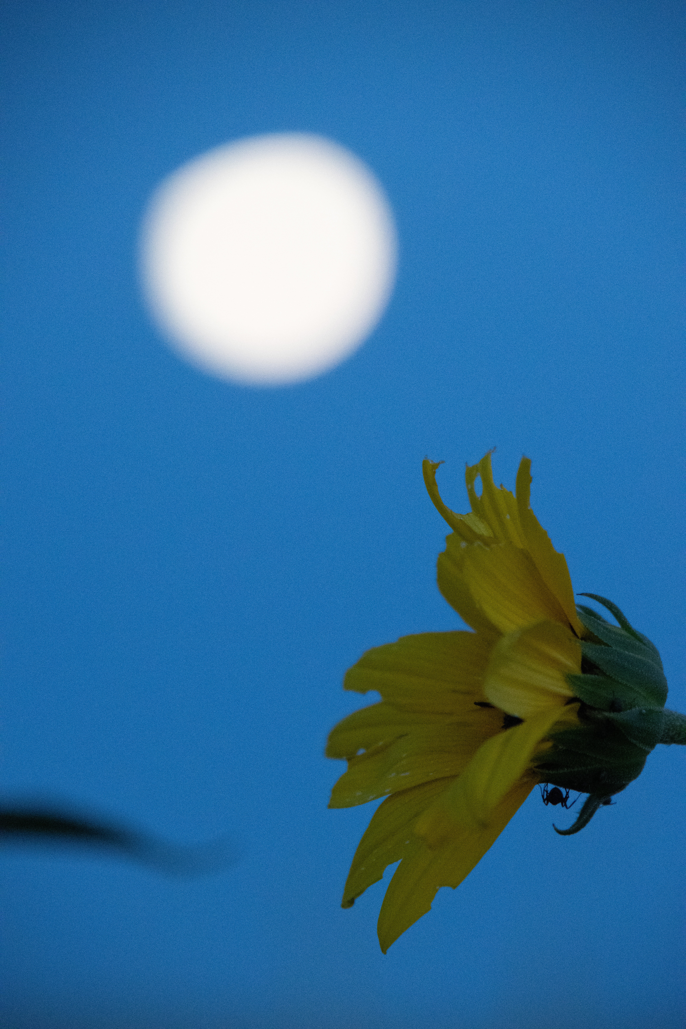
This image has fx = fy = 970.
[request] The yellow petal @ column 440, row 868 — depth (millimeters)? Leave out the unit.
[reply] 140
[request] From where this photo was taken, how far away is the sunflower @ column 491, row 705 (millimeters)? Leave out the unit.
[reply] 155
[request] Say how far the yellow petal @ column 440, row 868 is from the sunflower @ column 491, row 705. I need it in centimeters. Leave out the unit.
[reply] 2.7
